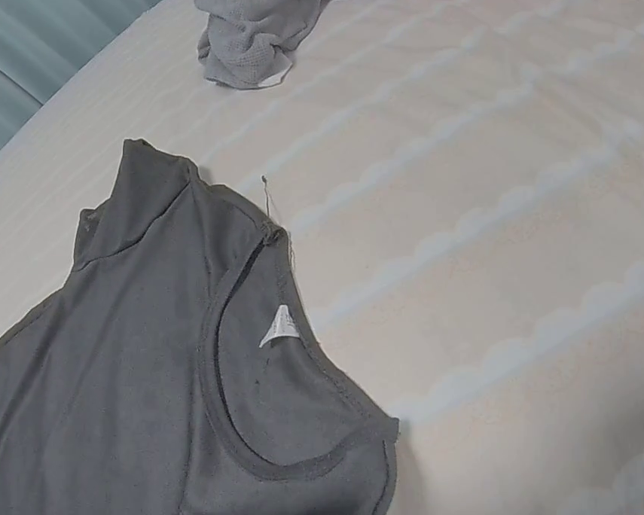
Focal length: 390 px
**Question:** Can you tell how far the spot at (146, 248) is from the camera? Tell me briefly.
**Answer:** Seen from the camera, the spot at (146, 248) lies at a depth of 33.0 cm.

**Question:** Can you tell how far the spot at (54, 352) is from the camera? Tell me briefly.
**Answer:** Seen from the camera, the spot at (54, 352) lies at a depth of 31.0 cm.

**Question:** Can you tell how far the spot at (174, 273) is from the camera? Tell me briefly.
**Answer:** Seen from the camera, the spot at (174, 273) lies at a depth of 30.0 cm.

